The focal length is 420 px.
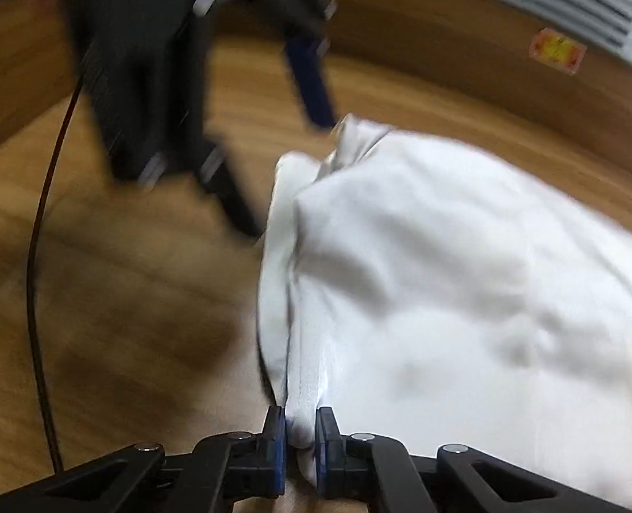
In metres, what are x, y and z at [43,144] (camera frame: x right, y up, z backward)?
(-0.225, 0.103, -0.304)

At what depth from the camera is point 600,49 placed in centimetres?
39.6

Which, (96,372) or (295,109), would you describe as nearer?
(96,372)

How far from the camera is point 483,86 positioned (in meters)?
0.485

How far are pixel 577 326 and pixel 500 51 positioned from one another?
1.299 feet

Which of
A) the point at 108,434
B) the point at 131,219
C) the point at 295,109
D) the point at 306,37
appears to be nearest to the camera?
the point at 108,434

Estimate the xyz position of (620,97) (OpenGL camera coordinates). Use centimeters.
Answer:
(38.4, 21.8, -42.1)

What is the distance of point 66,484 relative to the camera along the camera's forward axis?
6.4 cm

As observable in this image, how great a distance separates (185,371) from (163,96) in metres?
0.122

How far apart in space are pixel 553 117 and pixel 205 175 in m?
0.497

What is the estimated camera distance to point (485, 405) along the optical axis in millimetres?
164

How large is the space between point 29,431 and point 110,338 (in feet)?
0.203

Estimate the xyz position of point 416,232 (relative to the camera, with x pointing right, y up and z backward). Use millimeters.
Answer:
(48, 12, -204)

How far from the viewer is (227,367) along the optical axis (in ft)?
0.630

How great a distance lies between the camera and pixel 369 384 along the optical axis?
0.163 meters

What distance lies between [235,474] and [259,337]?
0.106 meters

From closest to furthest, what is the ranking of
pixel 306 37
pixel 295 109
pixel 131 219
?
1. pixel 306 37
2. pixel 131 219
3. pixel 295 109

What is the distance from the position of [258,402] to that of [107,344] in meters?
0.080

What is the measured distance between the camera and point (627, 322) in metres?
0.193

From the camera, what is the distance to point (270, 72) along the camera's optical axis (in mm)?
441

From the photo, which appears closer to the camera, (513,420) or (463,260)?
(513,420)

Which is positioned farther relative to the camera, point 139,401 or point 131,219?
point 131,219

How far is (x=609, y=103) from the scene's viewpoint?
0.432m
